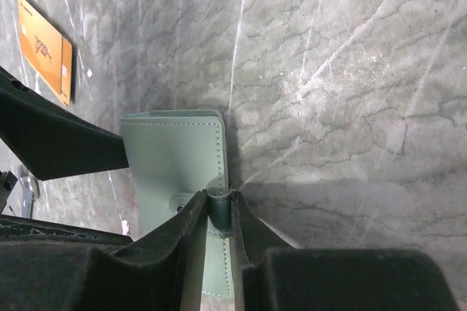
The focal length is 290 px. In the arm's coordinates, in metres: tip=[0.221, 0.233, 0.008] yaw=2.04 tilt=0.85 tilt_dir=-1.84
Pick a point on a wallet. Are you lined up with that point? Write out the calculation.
Wallet: pixel (173, 139)
Spot straight below the gripper: (221, 195)
Offset right in the image ≈ -0.029 m
Offset up in the image ≈ 0.026 m
Image right, in the arm's axes = (cos(yaw), sin(yaw)) = (cos(2.04), sin(2.04)) = (-0.452, 0.892)
Image up, in the arm's axes = (-sin(yaw), cos(yaw)) = (-0.892, -0.452)
Move = offset right × image right + offset up × image up = -0.029 × (-0.452, 0.892) + 0.026 × (-0.892, -0.452) = (-0.010, -0.038) m
Goal = tip + move = (0.221, 0.233) + (-0.010, -0.038) = (0.211, 0.195) m
Length of the move = √((-0.010)² + (-0.038)²) = 0.039 m
Lined up (within 0.02 m)? 0.039 ≥ 0.02, so no
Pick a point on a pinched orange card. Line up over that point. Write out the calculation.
Pinched orange card: pixel (46, 48)
Spot straight below the gripper: (221, 195)
Offset right in the image ≈ -0.202 m
Offset up in the image ≈ 0.074 m
Image right, in the arm's axes = (cos(yaw), sin(yaw)) = (cos(2.04), sin(2.04)) = (-0.452, 0.892)
Image up, in the arm's axes = (-sin(yaw), cos(yaw)) = (-0.892, -0.452)
Move = offset right × image right + offset up × image up = -0.202 × (-0.452, 0.892) + 0.074 × (-0.892, -0.452) = (0.025, -0.214) m
Goal = tip + move = (0.221, 0.233) + (0.025, -0.214) = (0.246, 0.019) m
Length of the move = √(0.025² + (-0.214)²) = 0.215 m
Lined up already (within 0.02 m)? 0.215 ≥ 0.02, so no
